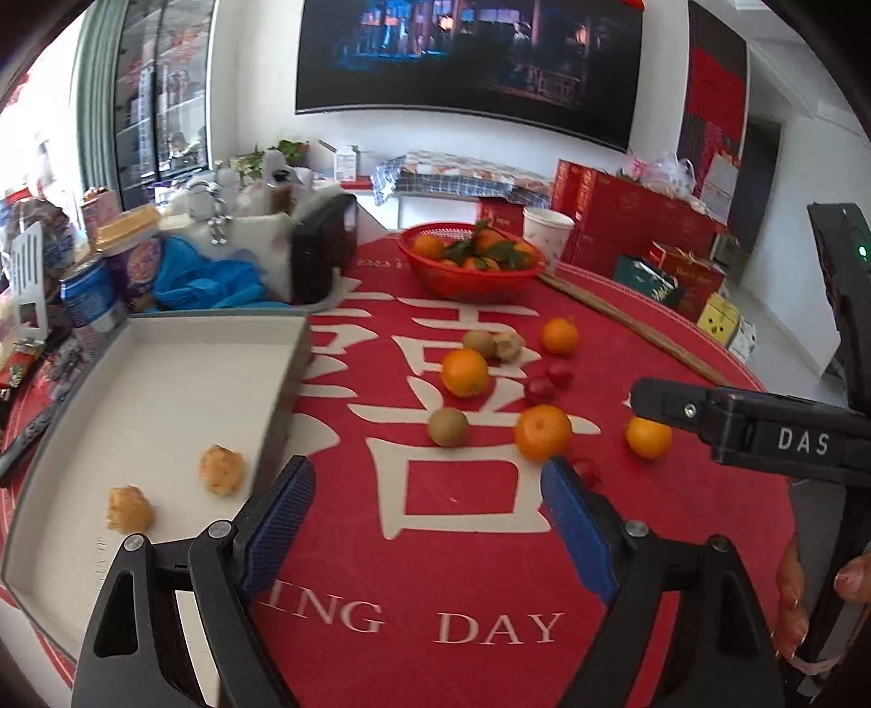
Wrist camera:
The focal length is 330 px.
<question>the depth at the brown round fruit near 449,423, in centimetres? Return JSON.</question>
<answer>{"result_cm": 20.3}</answer>
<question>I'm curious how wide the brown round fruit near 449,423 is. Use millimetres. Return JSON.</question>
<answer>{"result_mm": 26}</answer>
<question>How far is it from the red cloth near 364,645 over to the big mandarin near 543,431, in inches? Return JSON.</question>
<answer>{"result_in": 6.2}</answer>
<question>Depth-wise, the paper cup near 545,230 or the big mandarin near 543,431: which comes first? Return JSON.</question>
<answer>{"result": "big mandarin"}</answer>
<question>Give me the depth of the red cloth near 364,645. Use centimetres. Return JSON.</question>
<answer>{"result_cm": 11.8}</answer>
